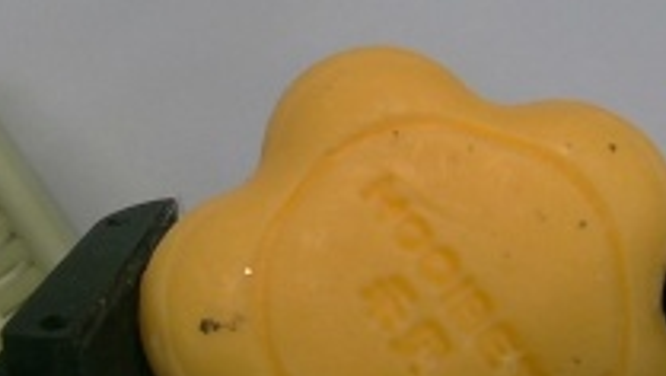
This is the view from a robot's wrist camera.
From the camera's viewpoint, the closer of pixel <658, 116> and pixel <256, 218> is pixel <256, 218>.
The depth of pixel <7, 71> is 212 millimetres.
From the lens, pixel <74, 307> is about 71 millimetres away.
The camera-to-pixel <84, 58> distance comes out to 216 millimetres.
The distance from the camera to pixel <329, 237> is 68 millimetres.
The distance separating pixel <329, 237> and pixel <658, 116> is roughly 187 millimetres.
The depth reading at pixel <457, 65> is 224 millimetres.
